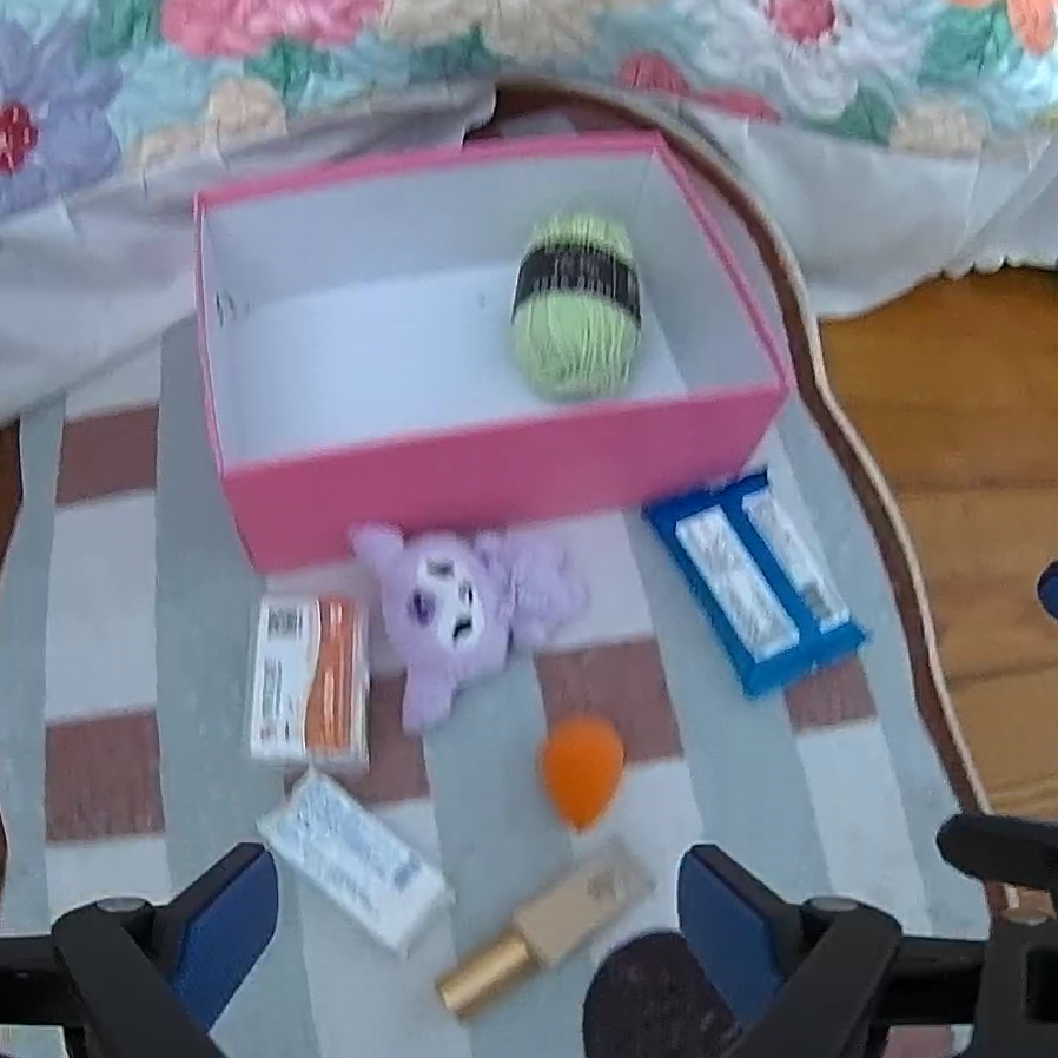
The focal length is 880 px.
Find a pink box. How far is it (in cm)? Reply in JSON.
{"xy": [495, 465], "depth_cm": 42.0}
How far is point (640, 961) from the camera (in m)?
0.403
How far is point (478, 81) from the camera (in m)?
0.474
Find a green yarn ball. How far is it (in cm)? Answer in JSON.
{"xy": [575, 305], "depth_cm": 46.8}
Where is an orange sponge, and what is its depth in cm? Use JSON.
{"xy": [579, 768], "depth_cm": 41.0}
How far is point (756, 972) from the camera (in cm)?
10.3
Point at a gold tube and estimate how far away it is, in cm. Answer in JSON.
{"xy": [549, 928], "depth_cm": 37.8}
